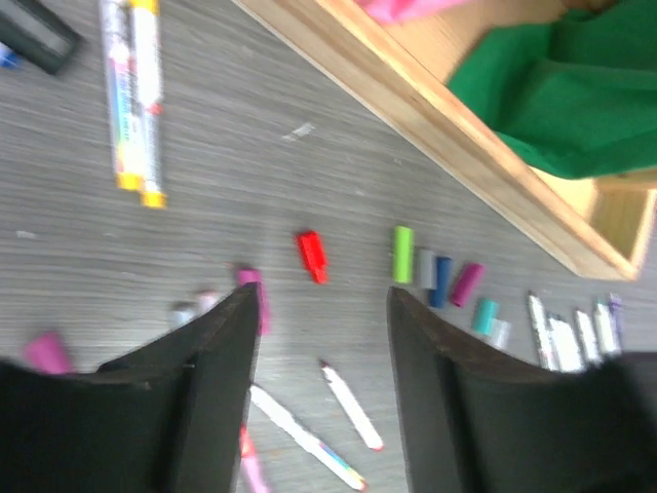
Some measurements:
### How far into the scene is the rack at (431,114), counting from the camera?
Around 26 centimeters.

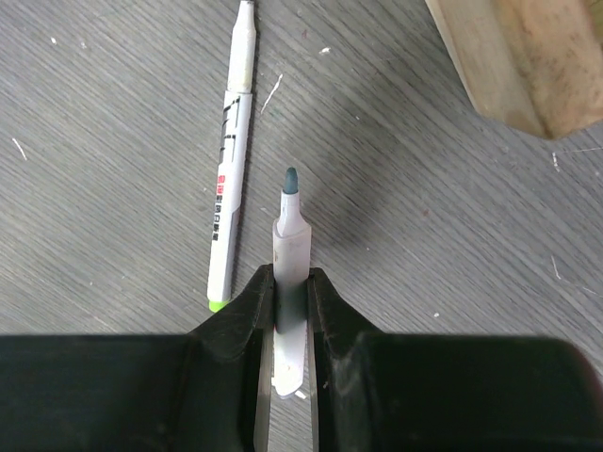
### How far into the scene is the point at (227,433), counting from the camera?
Around 6 centimeters.

